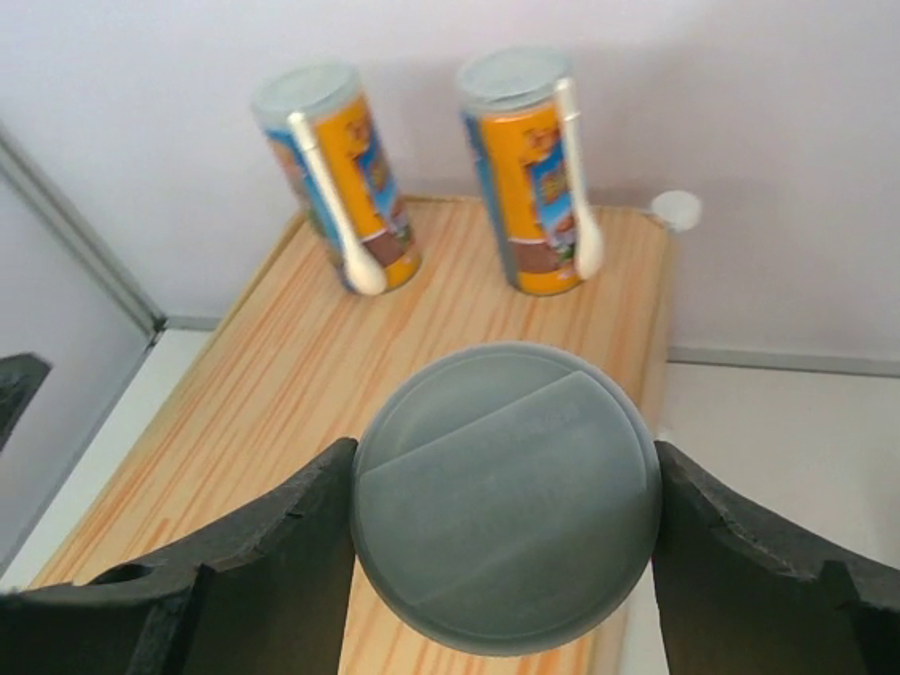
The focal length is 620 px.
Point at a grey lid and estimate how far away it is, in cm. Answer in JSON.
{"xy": [507, 526], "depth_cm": 12.8}
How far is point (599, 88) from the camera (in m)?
0.54
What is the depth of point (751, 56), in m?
0.49
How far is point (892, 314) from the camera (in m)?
0.68
